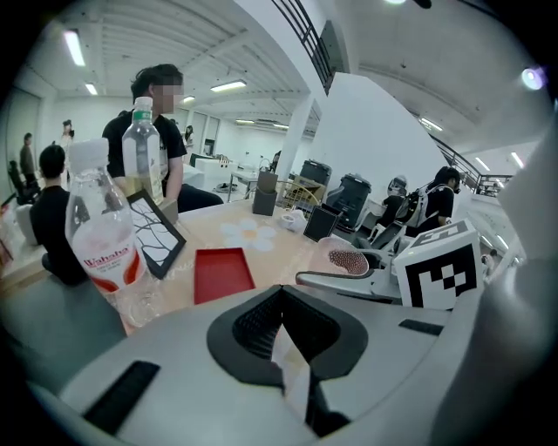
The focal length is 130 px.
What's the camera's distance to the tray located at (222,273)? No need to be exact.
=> 24 cm
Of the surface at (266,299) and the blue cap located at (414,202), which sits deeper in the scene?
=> Blue cap not found
